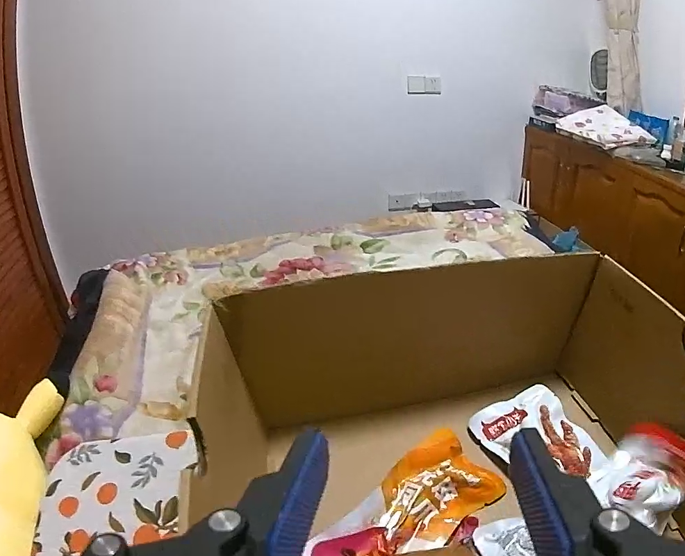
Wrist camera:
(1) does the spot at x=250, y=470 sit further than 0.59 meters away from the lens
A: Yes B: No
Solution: B
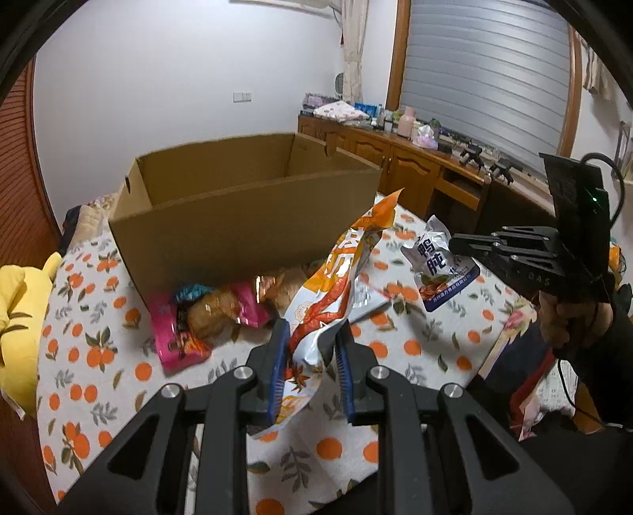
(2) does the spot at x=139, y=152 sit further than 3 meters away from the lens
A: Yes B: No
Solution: B
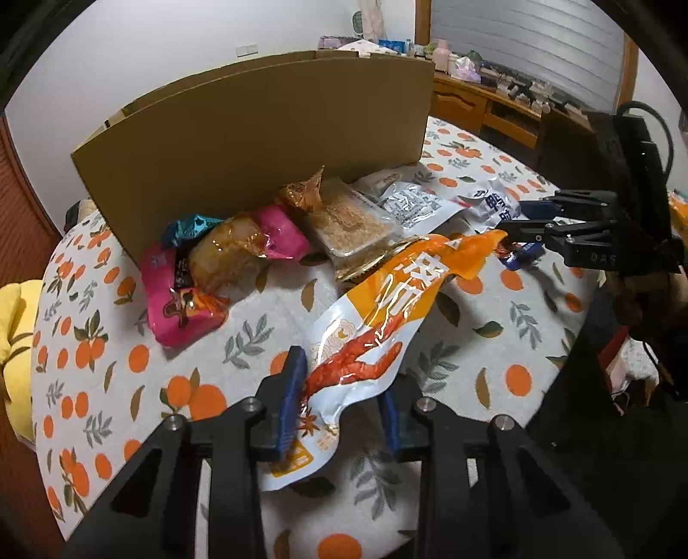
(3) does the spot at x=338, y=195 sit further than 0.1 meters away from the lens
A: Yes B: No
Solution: A
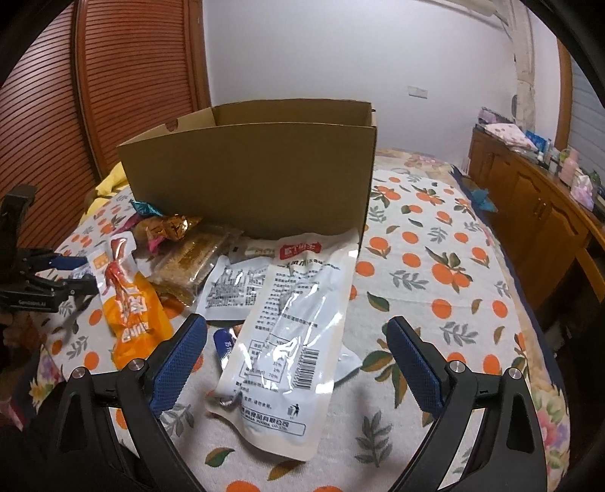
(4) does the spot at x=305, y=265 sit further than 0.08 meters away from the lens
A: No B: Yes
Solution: B
